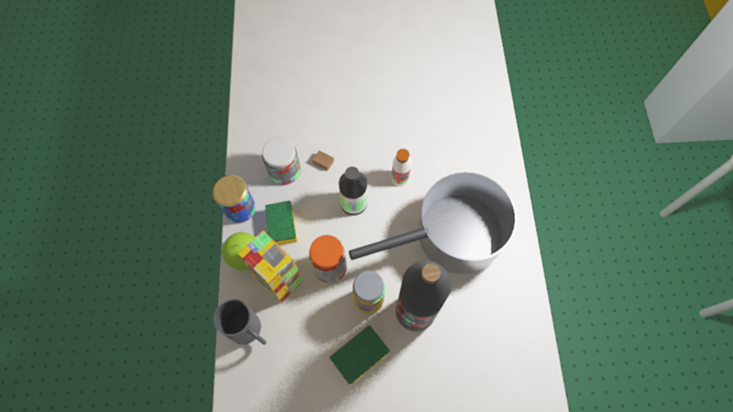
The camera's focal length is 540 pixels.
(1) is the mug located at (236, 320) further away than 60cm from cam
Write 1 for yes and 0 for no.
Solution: 1
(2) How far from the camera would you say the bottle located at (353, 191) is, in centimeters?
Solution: The camera is 114.2cm from the bottle located at (353, 191).
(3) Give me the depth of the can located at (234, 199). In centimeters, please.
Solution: Roughly 115.3cm from the viewpoint.
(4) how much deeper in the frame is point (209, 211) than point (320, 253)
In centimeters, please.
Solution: Roughly 94.2cm.
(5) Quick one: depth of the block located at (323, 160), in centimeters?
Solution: 128.8cm, roughly.
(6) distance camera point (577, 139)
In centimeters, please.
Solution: 215.1cm or so.
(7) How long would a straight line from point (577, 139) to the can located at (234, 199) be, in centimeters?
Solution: It comes to 152.1cm.
